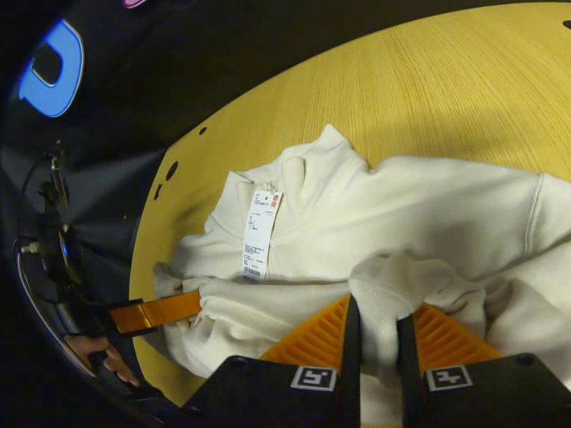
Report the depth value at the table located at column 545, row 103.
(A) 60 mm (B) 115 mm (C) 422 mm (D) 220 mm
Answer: B
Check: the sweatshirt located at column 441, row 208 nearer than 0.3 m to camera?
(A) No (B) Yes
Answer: B
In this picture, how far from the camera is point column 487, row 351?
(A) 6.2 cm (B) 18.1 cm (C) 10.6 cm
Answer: A
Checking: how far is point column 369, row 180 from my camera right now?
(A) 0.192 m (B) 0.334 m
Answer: A
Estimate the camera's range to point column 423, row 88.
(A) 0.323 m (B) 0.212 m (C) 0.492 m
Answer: B
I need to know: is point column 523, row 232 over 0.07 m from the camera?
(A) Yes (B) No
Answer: A
